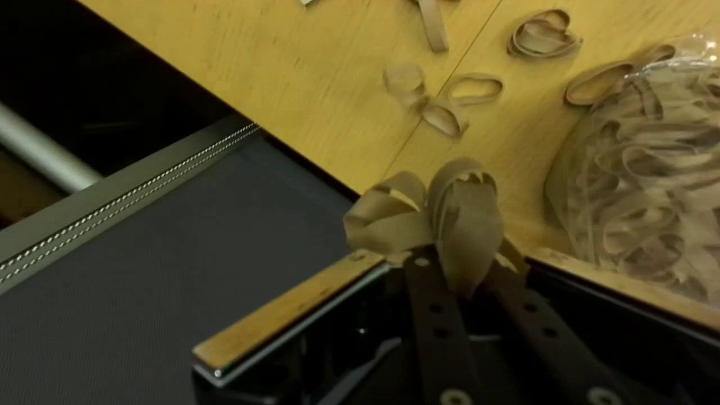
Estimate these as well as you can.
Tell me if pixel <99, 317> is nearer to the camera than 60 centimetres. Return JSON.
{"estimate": true}
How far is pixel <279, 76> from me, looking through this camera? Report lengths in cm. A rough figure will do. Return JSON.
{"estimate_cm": 49}
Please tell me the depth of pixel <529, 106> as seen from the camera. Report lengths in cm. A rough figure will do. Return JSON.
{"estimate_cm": 39}
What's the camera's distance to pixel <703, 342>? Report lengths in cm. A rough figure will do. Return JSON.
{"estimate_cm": 9}
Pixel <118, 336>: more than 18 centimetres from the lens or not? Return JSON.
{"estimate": true}
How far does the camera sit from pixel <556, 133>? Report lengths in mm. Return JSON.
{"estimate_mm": 394}
